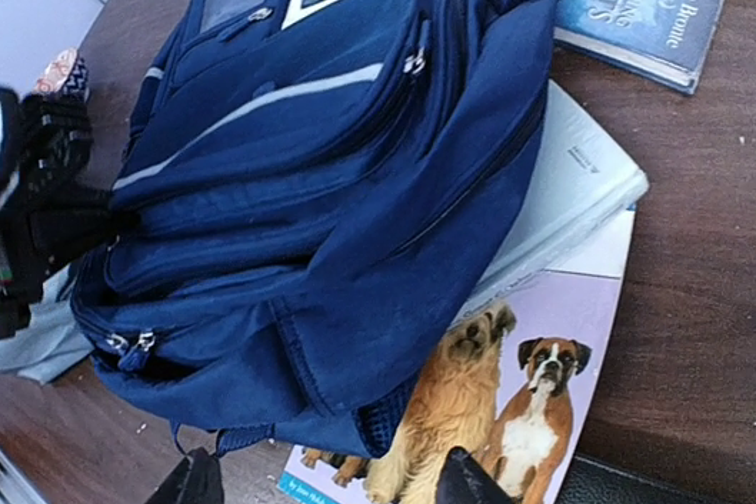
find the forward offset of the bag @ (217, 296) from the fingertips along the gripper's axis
10.8 centimetres.

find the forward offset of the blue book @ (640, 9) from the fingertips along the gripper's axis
22.2 centimetres.

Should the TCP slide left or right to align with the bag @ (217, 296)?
Left.

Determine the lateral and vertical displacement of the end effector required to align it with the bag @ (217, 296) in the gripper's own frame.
4.5 centimetres to the left, 2.6 centimetres down.

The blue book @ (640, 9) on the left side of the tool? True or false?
False.

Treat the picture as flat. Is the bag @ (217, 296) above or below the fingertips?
Above.

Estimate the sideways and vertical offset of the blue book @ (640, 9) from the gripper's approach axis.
21.0 centimetres to the right, 11.0 centimetres up.

